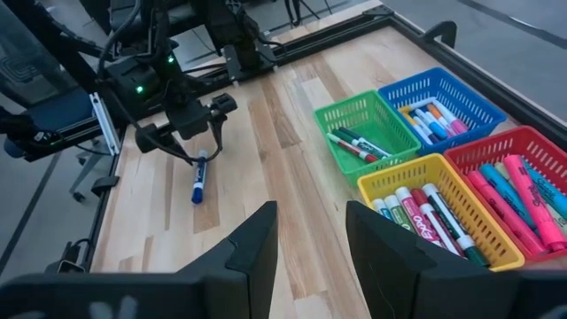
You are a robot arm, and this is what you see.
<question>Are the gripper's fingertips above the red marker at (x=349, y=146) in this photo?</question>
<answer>No.</answer>
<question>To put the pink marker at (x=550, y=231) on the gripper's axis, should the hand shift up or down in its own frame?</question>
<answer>Down.</answer>
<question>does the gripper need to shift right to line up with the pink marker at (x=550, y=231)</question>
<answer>Yes.</answer>
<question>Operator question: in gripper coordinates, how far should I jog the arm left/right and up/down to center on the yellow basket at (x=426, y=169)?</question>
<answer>Right: 18 cm; down: 9 cm.</answer>
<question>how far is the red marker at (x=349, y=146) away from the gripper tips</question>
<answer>38 cm.</answer>
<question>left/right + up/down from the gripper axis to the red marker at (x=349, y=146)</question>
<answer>Right: 10 cm; down: 9 cm.</answer>
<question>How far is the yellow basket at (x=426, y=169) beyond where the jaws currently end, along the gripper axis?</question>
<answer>25 cm.</answer>
